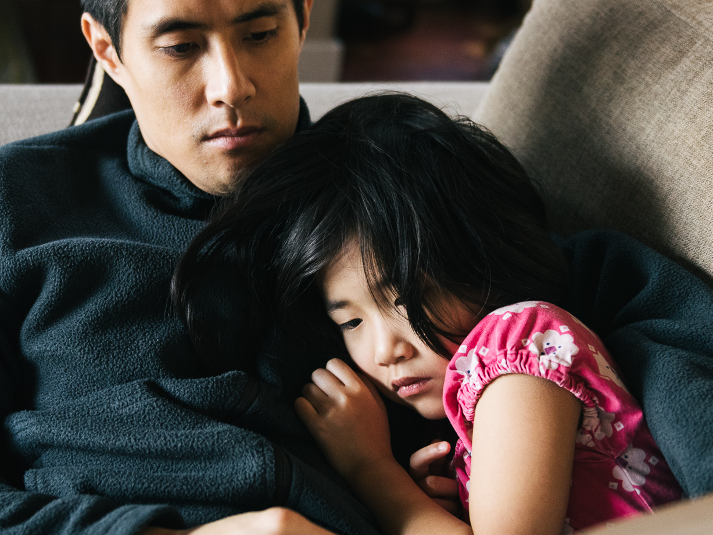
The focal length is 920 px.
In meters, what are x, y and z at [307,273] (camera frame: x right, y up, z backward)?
(-0.05, -0.01, -0.96)

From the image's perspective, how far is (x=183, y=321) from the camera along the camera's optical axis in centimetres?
97

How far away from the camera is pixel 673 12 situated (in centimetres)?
110

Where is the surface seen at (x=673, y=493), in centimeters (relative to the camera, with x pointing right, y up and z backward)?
(30, -21, -87)

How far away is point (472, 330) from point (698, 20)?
1.51 ft

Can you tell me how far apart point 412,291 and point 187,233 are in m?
0.29

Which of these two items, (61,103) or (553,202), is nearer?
(553,202)

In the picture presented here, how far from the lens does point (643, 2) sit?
1136 mm

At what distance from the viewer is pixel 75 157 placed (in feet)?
3.67

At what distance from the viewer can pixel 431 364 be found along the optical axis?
955mm

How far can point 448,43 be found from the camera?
3990mm

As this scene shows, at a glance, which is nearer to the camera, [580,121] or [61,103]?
[580,121]

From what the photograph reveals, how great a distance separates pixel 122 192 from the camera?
3.58ft

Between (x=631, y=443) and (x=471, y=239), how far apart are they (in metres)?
0.25

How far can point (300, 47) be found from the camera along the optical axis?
1098 mm

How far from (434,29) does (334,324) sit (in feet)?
10.9

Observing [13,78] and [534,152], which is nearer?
[534,152]

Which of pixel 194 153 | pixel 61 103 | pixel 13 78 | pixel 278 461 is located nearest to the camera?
pixel 278 461

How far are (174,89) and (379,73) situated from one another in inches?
102

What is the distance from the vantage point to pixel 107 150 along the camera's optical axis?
1.17 meters

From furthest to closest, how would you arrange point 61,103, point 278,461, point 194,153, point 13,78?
1. point 13,78
2. point 61,103
3. point 194,153
4. point 278,461

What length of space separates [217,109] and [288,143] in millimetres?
89

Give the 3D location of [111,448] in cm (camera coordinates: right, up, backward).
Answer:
(-24, -18, -89)
